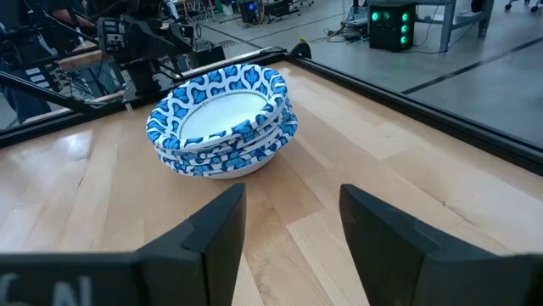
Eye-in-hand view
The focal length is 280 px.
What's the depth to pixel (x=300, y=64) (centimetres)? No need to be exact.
68 cm

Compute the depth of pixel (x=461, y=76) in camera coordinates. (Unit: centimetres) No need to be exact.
242 cm

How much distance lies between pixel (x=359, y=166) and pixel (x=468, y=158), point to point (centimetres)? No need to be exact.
12 cm

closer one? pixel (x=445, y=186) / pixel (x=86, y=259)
pixel (x=86, y=259)

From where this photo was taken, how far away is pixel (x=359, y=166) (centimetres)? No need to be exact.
33 cm

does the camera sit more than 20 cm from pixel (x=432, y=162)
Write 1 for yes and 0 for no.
1

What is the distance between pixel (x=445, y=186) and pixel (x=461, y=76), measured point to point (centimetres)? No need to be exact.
270 cm

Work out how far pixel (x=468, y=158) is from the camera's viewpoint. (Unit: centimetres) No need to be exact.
31 cm

